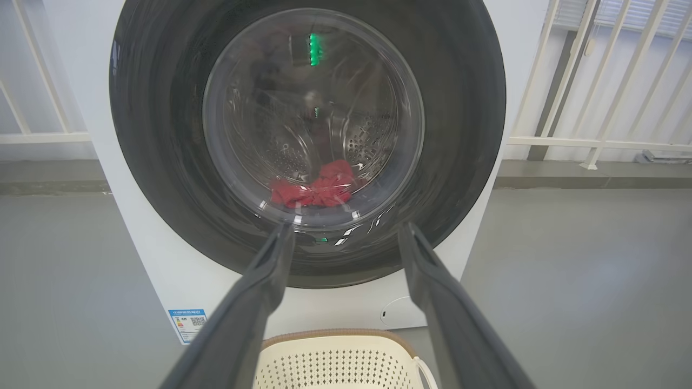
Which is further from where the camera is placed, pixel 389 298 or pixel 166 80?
pixel 389 298

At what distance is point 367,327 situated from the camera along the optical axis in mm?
547

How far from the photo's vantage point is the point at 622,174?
3.856ft

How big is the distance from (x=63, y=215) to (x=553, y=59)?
2.081 metres

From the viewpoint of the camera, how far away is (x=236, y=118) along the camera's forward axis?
374 millimetres

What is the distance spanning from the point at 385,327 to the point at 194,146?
19.53 inches

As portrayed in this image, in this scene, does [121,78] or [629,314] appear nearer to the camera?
[121,78]

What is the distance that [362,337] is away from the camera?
42.9cm

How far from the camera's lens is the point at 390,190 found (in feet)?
1.363

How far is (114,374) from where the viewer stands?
479 millimetres

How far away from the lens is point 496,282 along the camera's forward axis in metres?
0.722

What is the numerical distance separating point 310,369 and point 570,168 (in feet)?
4.803

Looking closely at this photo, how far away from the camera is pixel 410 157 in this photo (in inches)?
15.26

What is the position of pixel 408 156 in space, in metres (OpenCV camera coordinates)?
(0.096, -0.046, 0.389)

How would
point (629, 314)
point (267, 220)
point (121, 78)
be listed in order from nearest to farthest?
point (121, 78), point (267, 220), point (629, 314)

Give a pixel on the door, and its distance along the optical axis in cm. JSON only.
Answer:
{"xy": [346, 230], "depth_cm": 41.7}

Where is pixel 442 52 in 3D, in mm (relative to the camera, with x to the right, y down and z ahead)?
(109, -149, 289)

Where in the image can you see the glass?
(316, 190)

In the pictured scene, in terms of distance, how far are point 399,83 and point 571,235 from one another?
981 mm
